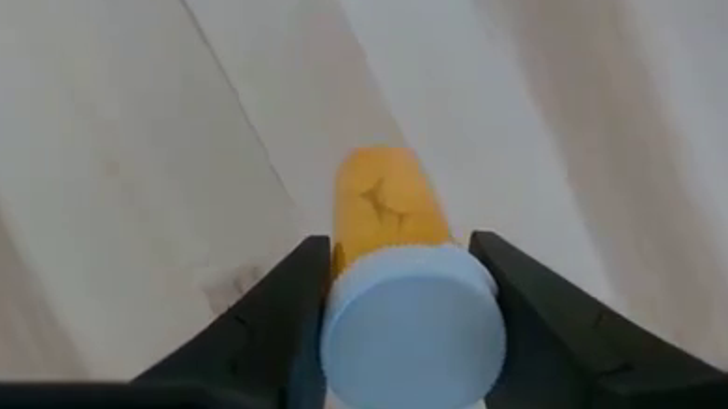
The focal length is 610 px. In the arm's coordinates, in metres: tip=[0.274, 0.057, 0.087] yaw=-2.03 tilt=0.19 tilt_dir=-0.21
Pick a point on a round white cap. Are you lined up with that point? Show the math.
Round white cap: pixel (398, 309)
Where the gripper would land: (394, 260)
Offset right in the image: about 0.000 m
Offset up in the image: about 0.003 m
Image right, in the arm's axes = (cos(yaw), sin(yaw)) = (cos(-2.03), sin(-2.03)) = (-0.443, -0.896)
Image up, in the arm's axes = (-sin(yaw), cos(yaw)) = (0.896, -0.443)
Move = offset right * image right + offset up * image up = 0.000 * (-0.443, -0.896) + 0.003 * (0.896, -0.443) = (0.003, -0.001) m
Goal = tip + move = (0.274, 0.057) + (0.003, -0.001) = (0.277, 0.056) m
Distance to move = sqrt(0.003^2 + (-0.001)^2) = 0.003 m
Lined up (within 0.02 m)? 0.003 < 0.02, so yes
